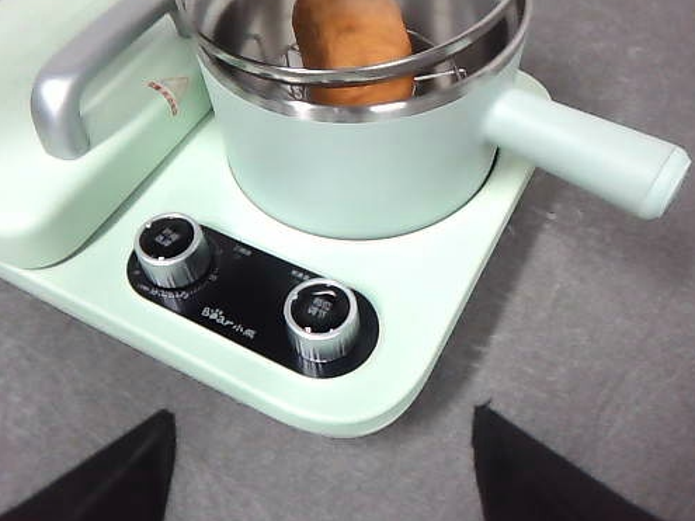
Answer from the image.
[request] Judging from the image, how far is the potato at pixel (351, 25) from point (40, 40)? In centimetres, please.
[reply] about 21.2 cm
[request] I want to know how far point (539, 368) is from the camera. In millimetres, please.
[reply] about 341 mm
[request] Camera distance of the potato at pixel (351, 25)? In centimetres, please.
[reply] about 29.6 cm
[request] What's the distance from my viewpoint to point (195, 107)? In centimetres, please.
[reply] about 37.0 cm
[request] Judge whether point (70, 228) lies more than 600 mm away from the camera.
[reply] nope
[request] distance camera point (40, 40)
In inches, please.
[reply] about 15.2 in
